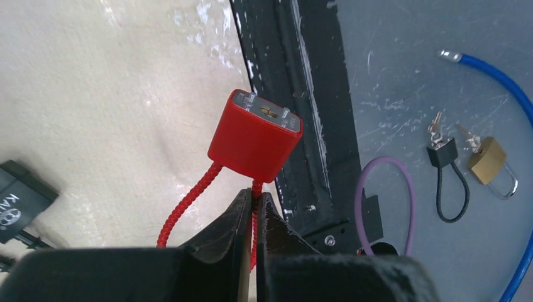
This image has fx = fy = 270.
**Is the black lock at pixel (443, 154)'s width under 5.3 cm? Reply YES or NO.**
YES.

